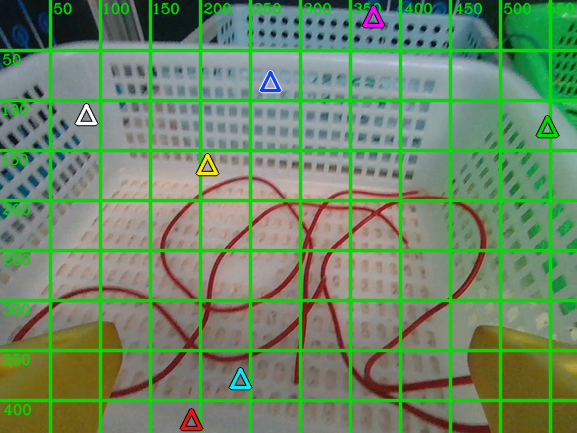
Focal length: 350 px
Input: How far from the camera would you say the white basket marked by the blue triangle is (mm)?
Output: 267
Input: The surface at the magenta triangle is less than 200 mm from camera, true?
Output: no
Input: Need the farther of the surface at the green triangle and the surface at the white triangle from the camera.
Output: surface at the white triangle
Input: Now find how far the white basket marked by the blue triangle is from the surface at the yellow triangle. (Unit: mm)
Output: 92
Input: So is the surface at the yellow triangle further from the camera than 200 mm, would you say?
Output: yes
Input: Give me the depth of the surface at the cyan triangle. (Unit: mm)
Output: 189
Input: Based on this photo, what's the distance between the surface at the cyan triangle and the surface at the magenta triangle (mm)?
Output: 408
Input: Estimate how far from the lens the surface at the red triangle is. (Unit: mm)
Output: 177
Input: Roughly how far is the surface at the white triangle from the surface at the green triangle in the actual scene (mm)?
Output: 320
